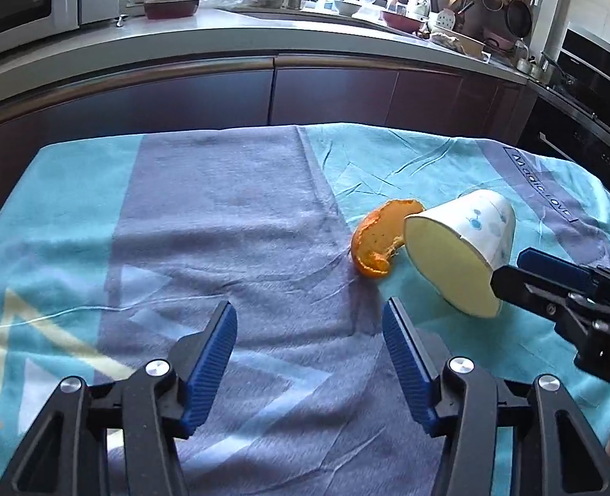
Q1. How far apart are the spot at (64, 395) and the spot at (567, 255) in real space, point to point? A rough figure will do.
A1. 0.41 metres

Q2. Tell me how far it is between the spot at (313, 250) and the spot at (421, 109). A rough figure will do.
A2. 0.76 metres

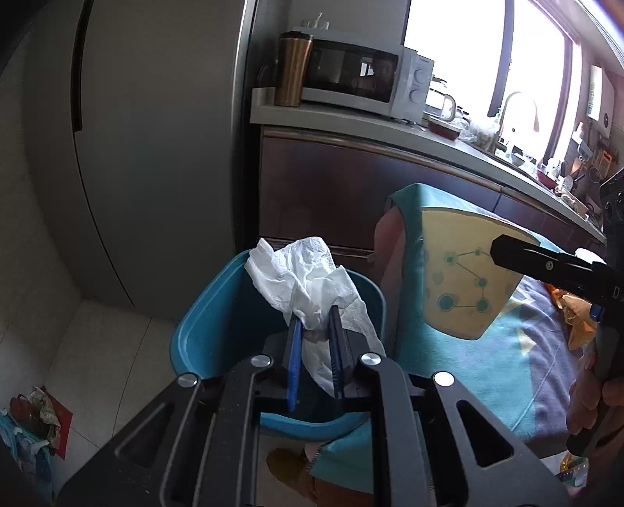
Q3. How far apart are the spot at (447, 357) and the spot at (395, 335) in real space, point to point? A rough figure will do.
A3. 0.07 metres

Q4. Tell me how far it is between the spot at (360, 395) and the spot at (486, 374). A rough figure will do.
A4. 0.16 metres

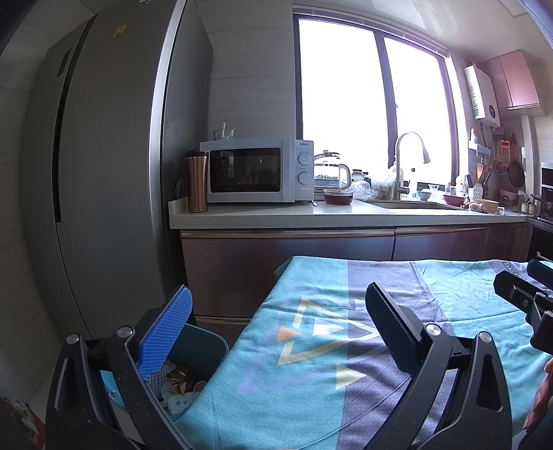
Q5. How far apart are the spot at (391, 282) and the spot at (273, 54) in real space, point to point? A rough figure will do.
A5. 1.33 metres

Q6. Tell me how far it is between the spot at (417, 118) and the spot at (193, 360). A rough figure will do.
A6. 1.88 metres

